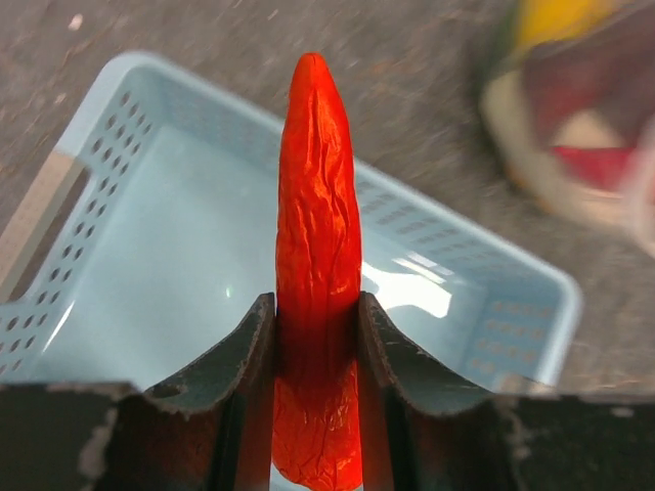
Seen from the camera, pixel (176, 103) lies at a depth of 256 mm.
The distance separating pixel (313, 31) and pixel (73, 40) is roughly 168 mm.
Between pixel (243, 342) and pixel (313, 31), the object deeper in the scene is pixel (313, 31).
The camera is separated from pixel (161, 40) by 310 mm.
